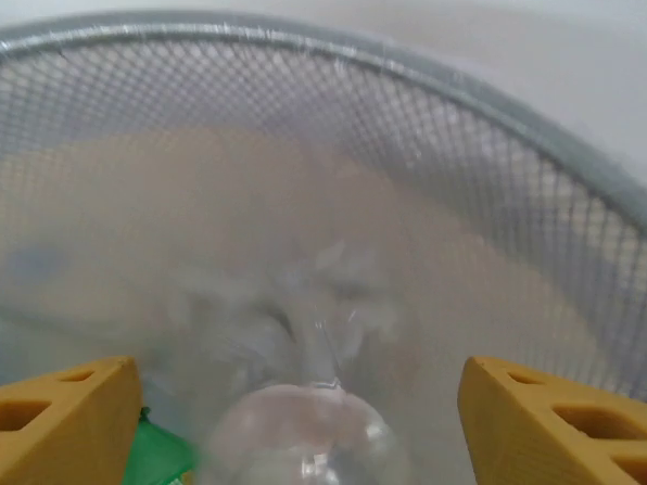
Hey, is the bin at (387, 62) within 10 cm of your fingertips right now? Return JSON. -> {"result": true}
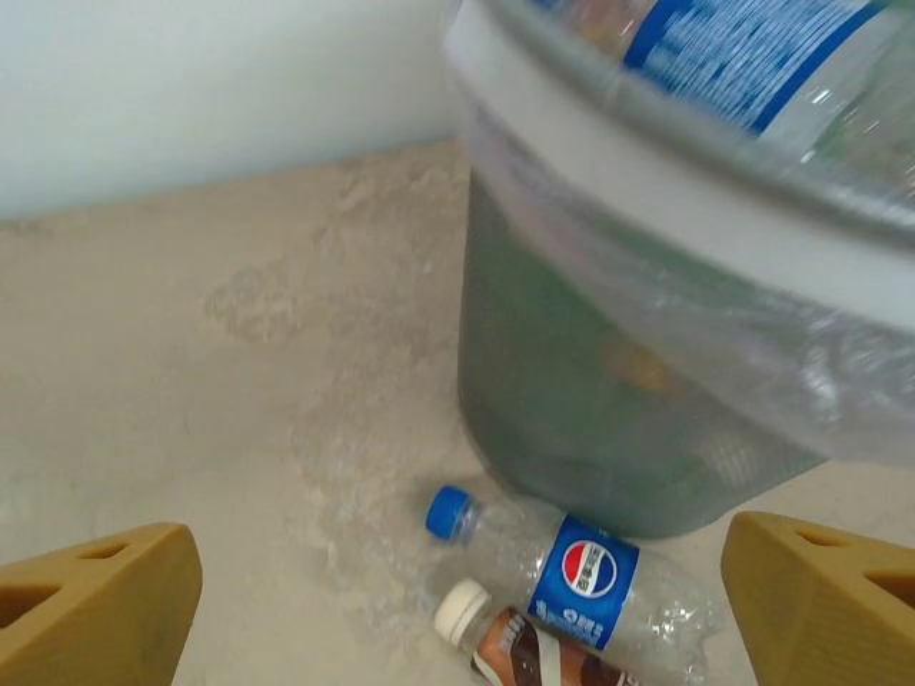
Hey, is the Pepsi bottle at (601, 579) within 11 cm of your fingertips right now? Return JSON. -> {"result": false}
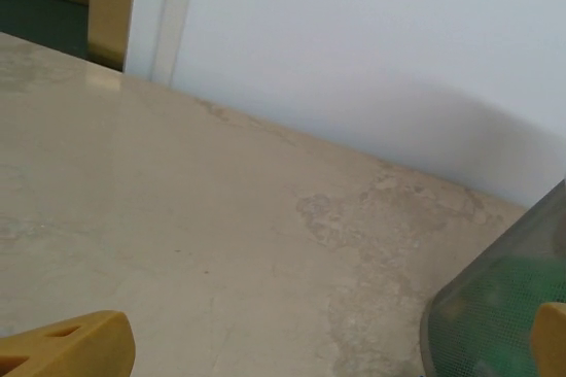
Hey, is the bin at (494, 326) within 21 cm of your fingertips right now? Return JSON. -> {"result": false}
